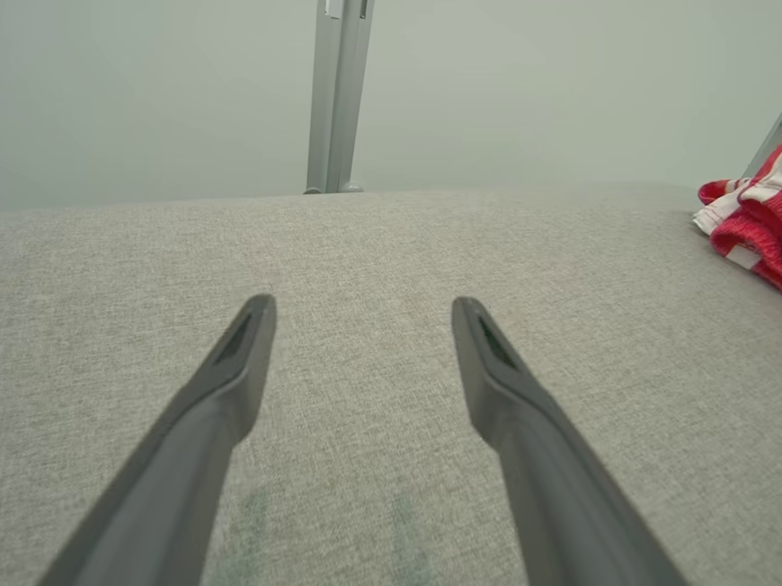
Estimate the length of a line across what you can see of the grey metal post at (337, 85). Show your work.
True span ≈ 7.0 cm
Edge pixels: (313, 83), (361, 87)
Span in pixels = sqrt((361 - 313)^2 + (87 - 83)^2) = 48 px
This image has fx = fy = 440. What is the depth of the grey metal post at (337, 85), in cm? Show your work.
Distance from the camera = focal length * true span / span in pixels = 440 * 7.0 / 48 = 64.2 cm
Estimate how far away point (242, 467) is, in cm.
14.8
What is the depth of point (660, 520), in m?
0.151
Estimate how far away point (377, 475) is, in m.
0.152
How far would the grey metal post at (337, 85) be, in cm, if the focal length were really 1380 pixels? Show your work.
Distance from the camera = focal length * true span / span in pixels = 1380 * 7.0 / 48 = 201.2 cm
